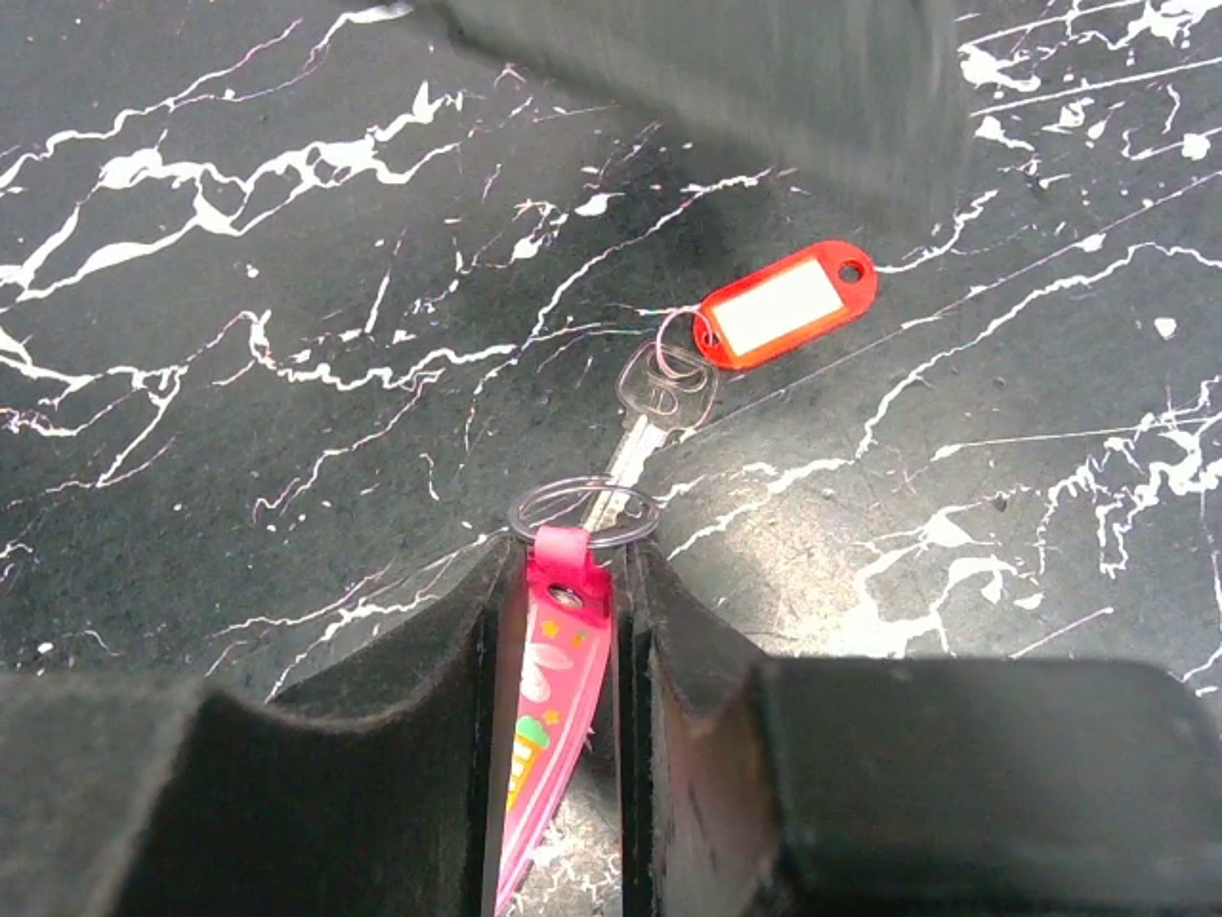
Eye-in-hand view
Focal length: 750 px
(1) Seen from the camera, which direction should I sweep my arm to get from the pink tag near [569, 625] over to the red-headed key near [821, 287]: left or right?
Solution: Right
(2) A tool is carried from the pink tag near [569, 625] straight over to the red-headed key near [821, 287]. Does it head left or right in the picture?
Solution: Right
